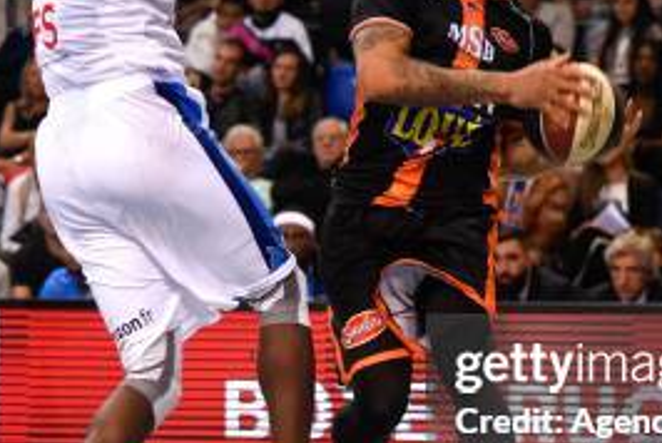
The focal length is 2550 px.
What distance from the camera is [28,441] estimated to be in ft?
45.0

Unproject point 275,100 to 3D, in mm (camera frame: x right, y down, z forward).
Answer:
(-375, -808, 17057)

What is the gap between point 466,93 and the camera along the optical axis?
7.92 metres

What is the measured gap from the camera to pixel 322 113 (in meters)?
17.3

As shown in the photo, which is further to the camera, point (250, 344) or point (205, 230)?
point (250, 344)

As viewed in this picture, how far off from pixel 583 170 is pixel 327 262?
718 centimetres

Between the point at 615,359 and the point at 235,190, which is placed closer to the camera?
the point at 235,190

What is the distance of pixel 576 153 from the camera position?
814 centimetres

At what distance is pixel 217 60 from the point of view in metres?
17.5

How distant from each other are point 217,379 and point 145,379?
5.68 metres

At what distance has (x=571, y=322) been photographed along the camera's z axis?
42.6ft

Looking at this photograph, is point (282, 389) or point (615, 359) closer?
point (282, 389)

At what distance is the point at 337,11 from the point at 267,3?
54 cm

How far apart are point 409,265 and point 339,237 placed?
0.30m

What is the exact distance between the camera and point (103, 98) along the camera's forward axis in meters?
7.81

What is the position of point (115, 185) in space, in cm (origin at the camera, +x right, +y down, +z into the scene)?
(-65, -11, 773)

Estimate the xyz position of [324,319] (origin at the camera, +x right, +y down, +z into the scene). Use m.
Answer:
(-0.03, 0.51, 13.10)

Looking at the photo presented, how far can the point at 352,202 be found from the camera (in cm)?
868

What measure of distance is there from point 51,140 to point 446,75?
4.11 ft

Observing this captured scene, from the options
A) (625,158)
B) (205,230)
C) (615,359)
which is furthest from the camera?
(625,158)

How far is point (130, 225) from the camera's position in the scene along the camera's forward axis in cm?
785

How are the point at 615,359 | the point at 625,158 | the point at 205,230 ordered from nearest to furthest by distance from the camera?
the point at 205,230, the point at 615,359, the point at 625,158

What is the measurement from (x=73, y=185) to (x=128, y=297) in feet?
1.27
